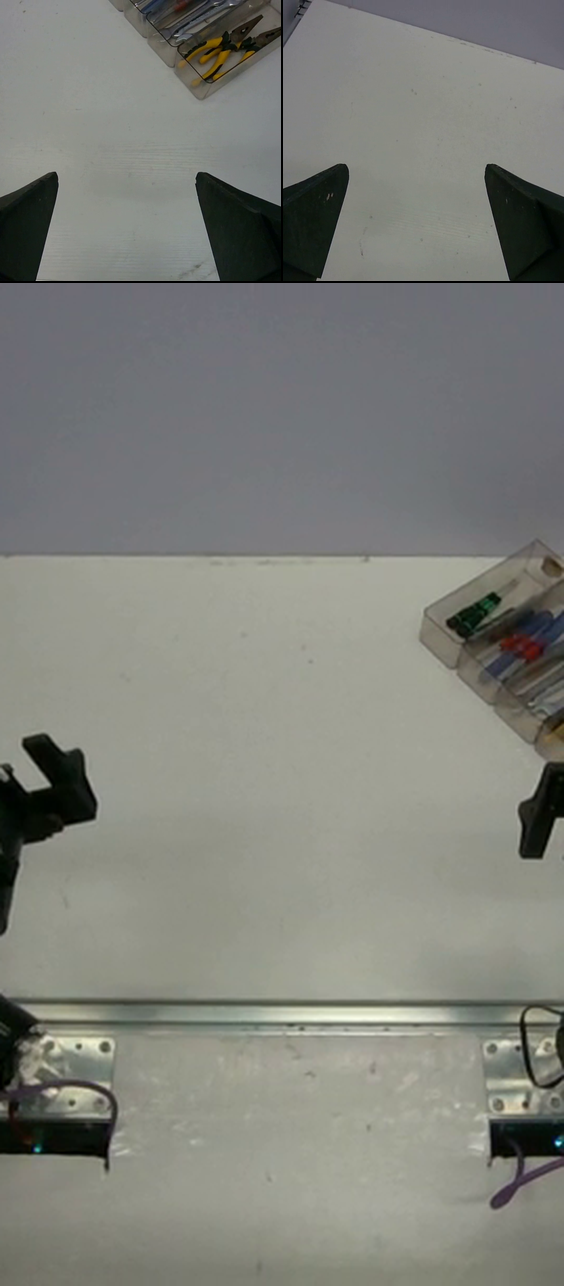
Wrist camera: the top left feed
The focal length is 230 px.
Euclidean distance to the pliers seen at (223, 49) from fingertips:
34.4 centimetres
